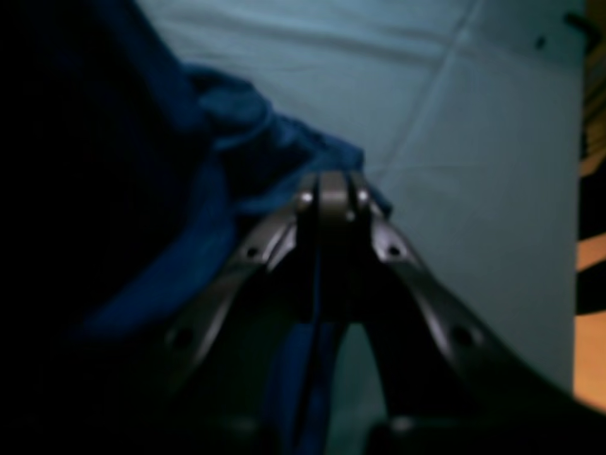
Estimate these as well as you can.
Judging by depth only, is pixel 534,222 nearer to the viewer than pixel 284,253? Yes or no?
No
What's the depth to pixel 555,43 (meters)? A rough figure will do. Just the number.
0.41
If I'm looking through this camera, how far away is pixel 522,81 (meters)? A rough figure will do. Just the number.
0.35
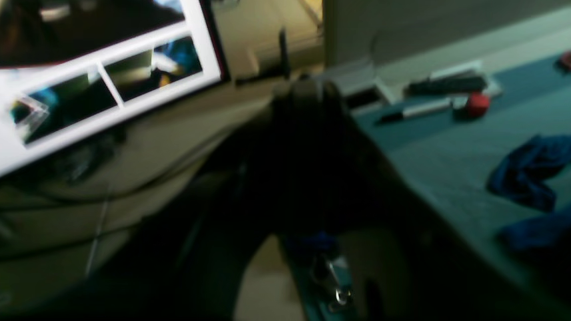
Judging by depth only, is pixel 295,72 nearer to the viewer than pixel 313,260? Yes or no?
No
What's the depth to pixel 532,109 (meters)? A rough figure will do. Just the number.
0.66
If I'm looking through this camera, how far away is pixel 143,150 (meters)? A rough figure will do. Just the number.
0.71
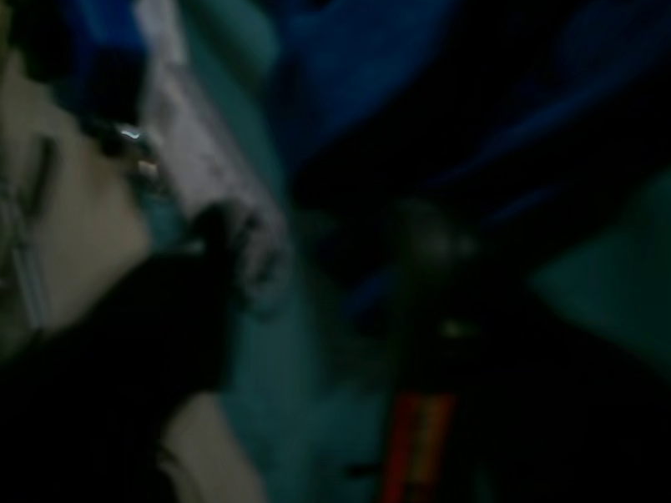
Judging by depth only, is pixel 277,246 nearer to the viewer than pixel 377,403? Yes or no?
No
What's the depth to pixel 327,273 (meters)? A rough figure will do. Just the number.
0.19
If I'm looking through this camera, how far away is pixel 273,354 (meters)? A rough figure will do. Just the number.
0.23
